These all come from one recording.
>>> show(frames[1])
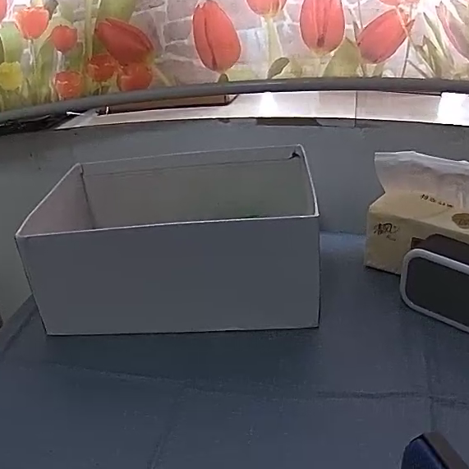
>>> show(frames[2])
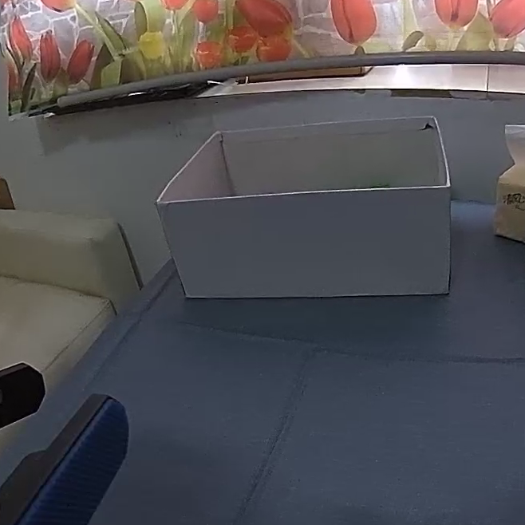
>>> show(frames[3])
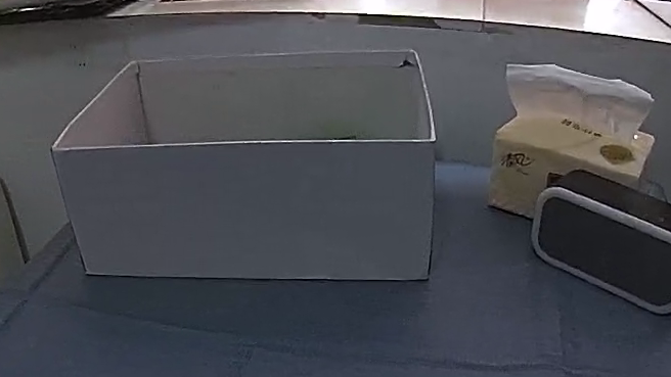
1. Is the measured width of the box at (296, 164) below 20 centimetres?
No.
